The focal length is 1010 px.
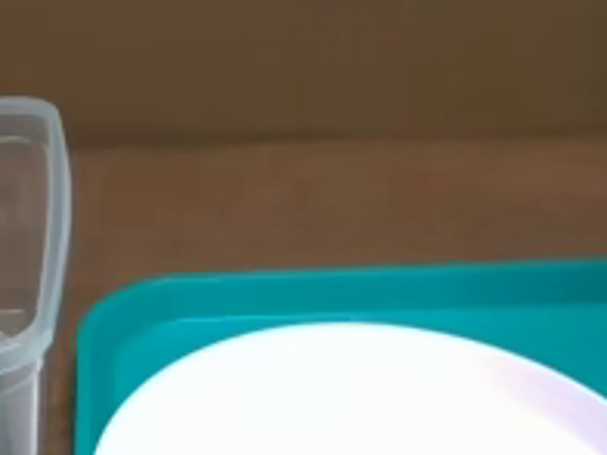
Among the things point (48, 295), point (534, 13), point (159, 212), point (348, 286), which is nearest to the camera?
point (48, 295)

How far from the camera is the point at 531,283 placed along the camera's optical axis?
1.548ft

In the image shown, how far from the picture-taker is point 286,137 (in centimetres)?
63.3

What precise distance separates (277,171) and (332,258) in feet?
0.34

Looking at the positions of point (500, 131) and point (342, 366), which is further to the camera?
point (500, 131)

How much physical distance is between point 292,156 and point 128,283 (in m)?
0.17

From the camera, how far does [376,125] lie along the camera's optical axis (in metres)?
0.64

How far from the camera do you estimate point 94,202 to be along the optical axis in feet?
1.78

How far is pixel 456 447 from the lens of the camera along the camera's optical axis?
371 millimetres

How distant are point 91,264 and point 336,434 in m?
0.17

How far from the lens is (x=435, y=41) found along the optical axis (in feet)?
2.03

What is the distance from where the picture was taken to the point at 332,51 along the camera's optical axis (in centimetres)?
61.1

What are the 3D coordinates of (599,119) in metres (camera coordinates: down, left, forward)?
(-0.063, -0.169, 0.661)

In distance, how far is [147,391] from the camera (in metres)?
0.35

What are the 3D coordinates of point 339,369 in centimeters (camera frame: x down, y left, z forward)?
(5.4, -1.2, 39.4)

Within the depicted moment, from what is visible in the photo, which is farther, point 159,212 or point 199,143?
point 199,143

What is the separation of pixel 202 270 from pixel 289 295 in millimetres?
56

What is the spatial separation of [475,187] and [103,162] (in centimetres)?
20.7

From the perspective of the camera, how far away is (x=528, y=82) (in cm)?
64.2

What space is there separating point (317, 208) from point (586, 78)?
196 mm

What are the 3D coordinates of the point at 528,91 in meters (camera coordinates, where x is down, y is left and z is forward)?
(-0.079, -0.126, 0.644)

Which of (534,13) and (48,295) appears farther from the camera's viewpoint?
(534,13)

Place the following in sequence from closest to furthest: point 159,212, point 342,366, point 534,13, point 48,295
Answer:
point 48,295 → point 342,366 → point 159,212 → point 534,13
